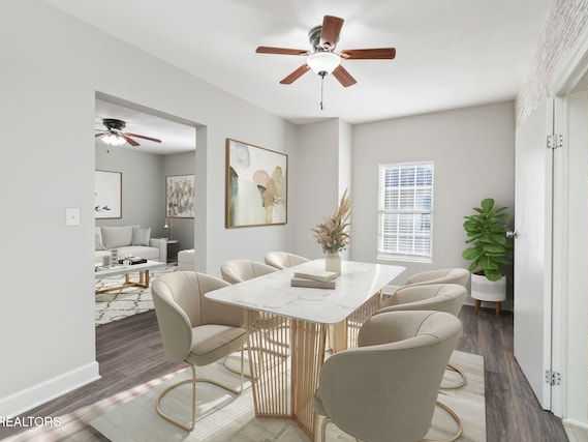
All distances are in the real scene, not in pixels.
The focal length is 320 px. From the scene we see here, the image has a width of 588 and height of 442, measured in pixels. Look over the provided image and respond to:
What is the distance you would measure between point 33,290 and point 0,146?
0.92m

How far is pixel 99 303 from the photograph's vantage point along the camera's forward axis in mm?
4246

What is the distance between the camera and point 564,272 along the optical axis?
6.21 ft

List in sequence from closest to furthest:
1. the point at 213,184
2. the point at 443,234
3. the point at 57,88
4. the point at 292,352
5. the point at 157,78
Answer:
1. the point at 292,352
2. the point at 57,88
3. the point at 157,78
4. the point at 213,184
5. the point at 443,234

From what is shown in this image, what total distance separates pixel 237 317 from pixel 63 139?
172cm

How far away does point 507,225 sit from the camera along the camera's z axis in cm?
404

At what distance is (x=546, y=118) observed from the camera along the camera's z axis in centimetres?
200

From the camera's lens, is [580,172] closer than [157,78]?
Yes

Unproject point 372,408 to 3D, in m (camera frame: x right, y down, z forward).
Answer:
(0.29, 0.68, 1.16)

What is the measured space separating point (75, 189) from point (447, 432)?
2.87m

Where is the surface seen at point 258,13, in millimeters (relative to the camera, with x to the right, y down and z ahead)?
(-247, -1464, 2257)

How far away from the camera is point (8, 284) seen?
199cm

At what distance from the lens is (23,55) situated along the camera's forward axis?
6.66 feet

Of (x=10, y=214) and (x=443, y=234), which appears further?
(x=443, y=234)

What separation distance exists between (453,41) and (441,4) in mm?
547

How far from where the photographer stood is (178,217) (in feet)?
25.7

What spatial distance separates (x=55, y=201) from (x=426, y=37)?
3.02 meters

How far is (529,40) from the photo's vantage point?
2552 millimetres

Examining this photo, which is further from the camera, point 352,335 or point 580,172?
point 352,335

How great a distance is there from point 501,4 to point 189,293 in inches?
113

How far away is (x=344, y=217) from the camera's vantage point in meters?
2.34

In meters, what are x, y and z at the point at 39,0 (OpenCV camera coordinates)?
(-1.66, -1.44, 2.10)

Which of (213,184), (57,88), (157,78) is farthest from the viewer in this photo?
(213,184)
